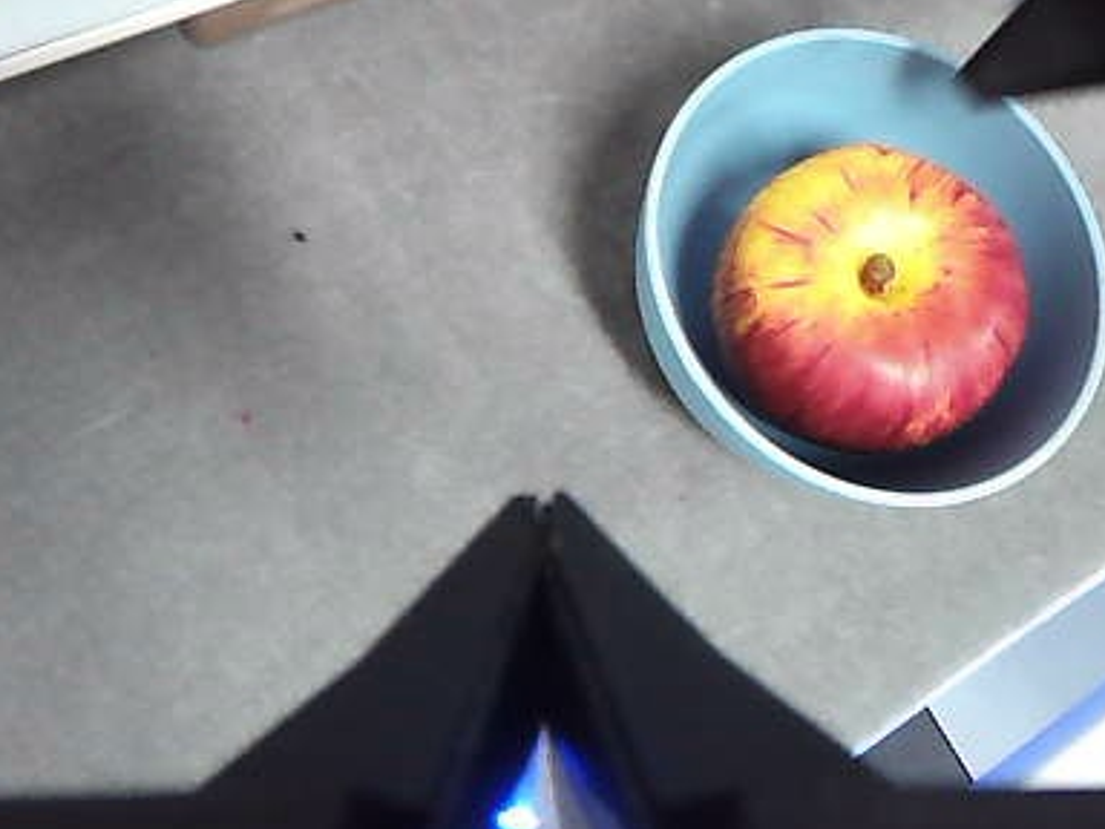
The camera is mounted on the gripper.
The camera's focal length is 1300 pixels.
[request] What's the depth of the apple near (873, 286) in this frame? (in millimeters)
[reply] ~312 mm
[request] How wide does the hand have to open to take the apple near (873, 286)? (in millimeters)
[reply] ~74 mm
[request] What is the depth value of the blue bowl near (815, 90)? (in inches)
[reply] ~13.7 in
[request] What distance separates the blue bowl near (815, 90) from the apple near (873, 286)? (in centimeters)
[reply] ~6.3 cm
